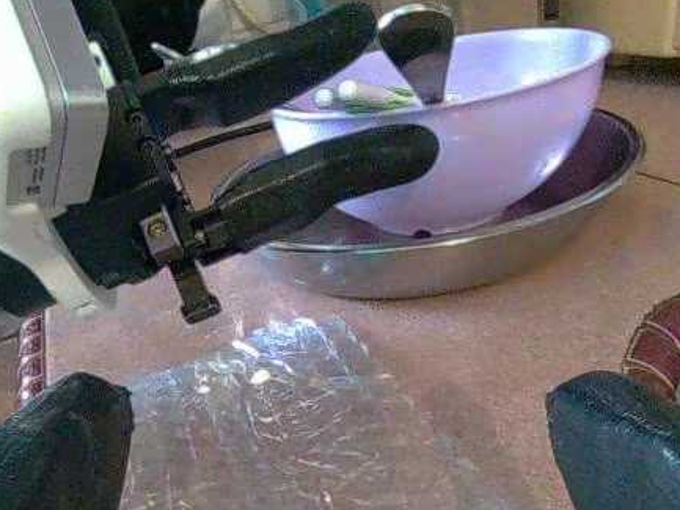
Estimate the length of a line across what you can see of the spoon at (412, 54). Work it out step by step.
True size ≈ 2.2 cm
Opposite edges: (387, 54), (449, 54)
Size in the image = 449 − 387 = 62 px
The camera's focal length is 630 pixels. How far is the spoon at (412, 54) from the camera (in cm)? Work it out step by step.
Depth = focal length × true size / size in the image = 630 × 2.2 / 62 = 22.4 cm
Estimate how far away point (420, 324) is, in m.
0.23
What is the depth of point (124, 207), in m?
0.17
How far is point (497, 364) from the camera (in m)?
0.20
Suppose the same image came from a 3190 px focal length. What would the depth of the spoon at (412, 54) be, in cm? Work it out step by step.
Depth = focal length × true size / size in the image = 3190 × 2.2 / 62 = 113.2 cm
